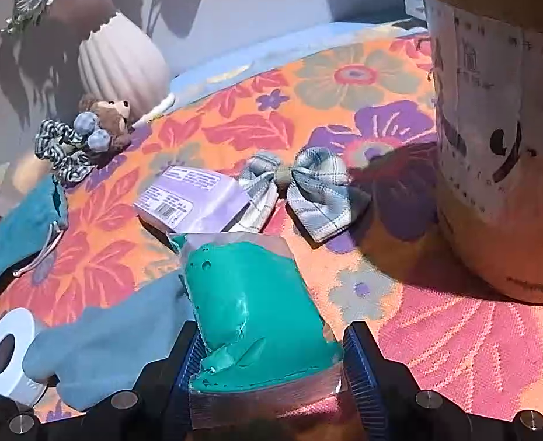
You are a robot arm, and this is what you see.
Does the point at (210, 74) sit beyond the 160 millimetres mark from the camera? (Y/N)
Y

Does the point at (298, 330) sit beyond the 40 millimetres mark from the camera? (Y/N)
Y

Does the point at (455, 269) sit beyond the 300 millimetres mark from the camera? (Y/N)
N

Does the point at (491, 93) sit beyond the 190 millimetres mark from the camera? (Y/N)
N

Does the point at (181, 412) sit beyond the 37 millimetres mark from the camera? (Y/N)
Y

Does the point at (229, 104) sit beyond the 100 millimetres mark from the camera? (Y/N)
Y

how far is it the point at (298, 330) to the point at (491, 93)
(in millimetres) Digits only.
86

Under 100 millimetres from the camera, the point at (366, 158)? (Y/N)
N

